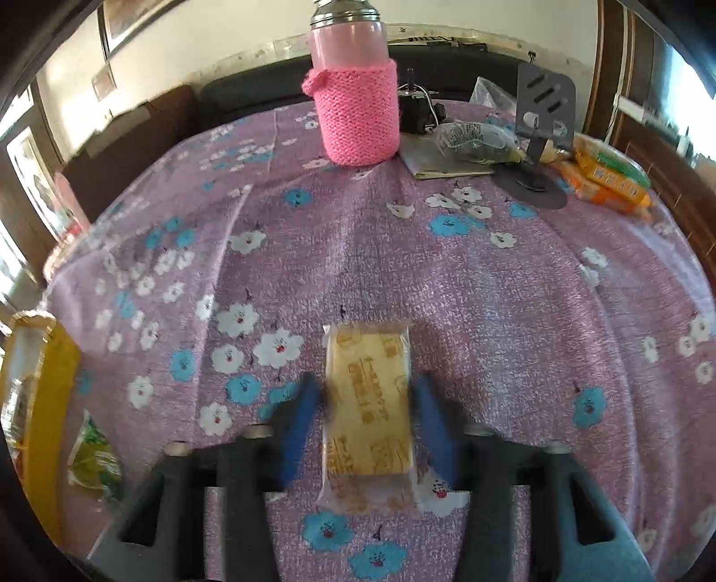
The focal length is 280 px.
- the spot at (538,463) camera range (centimetres): 5.9
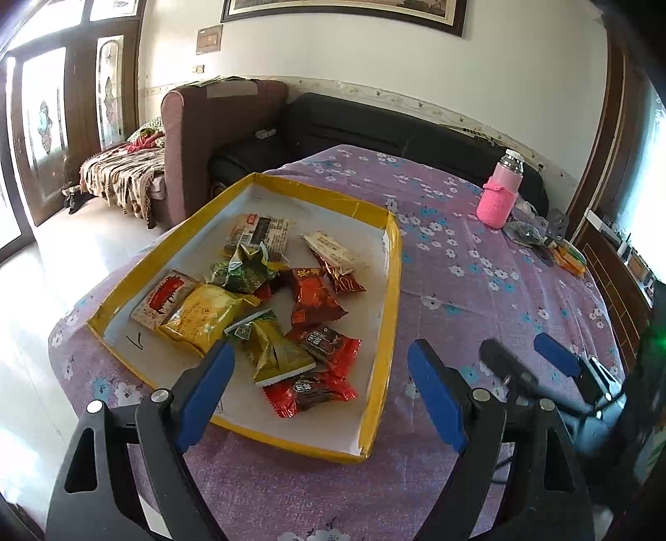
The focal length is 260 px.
- the spot at (424,269) camera range (centimetres): 33.3
